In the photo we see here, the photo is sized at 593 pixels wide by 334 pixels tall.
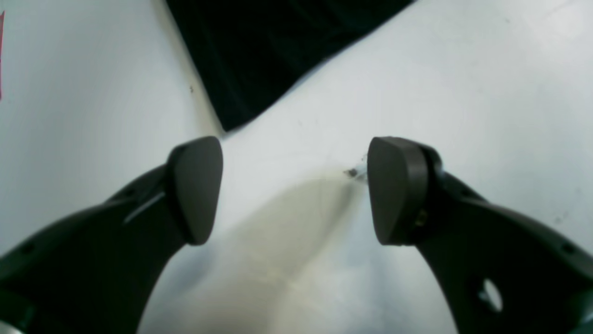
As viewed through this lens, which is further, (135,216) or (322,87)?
(322,87)

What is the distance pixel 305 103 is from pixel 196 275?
12.9 centimetres

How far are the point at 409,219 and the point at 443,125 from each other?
6.7 centimetres

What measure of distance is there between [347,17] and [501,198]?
117 millimetres

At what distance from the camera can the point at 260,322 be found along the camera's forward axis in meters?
0.145

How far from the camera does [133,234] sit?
0.065m

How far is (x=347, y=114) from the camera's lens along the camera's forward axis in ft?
0.442

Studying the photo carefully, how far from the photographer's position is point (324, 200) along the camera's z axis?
0.445 ft

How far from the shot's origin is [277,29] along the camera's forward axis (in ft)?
0.492

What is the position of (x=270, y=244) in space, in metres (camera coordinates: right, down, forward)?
(-0.018, 0.043, 0.145)

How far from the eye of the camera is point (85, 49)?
22.2 centimetres

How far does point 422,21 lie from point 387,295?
0.137 metres

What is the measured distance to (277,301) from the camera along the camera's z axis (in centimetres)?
14.2

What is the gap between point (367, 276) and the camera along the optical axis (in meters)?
0.126

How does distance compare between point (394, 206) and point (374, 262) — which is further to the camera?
point (374, 262)

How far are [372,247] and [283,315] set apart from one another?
0.064m

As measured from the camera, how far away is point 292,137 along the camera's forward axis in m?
0.145

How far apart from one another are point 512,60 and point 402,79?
0.152 ft

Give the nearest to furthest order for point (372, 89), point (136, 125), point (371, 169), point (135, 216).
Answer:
point (135, 216) < point (371, 169) < point (372, 89) < point (136, 125)

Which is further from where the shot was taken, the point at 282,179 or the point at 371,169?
the point at 282,179

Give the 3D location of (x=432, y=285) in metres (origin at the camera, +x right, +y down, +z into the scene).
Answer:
(0.060, 0.053, 0.115)

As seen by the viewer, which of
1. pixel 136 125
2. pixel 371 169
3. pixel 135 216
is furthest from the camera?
pixel 136 125

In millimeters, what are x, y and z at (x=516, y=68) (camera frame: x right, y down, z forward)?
(96, -45, 110)
